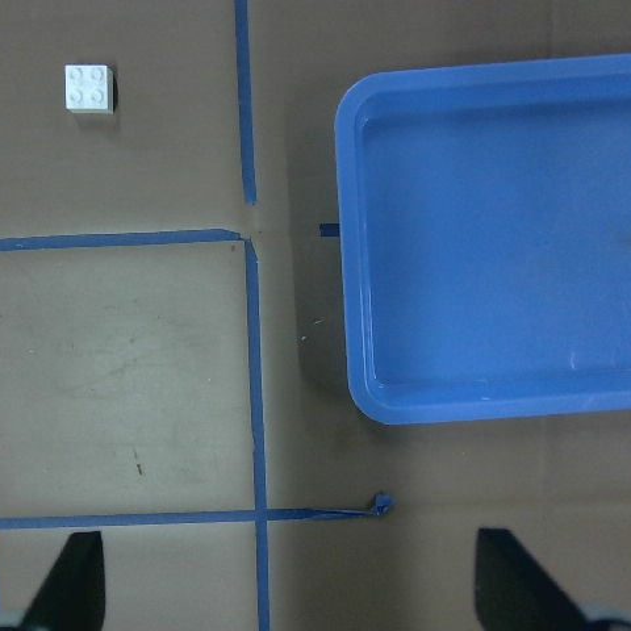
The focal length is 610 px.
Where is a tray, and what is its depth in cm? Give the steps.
Location: (500, 184)
Edges: (496, 64), (516, 416)
Size in pixels = √((516 - 496)² + (416 - 64)²) = 353 px
True size ≈ 26.6 cm
Distance = focal length · true size / size in pixels = 610 · 26.6 / 353 = 46.0 cm
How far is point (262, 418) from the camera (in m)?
0.513
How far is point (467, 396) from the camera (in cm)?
48.6
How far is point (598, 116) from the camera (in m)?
0.473
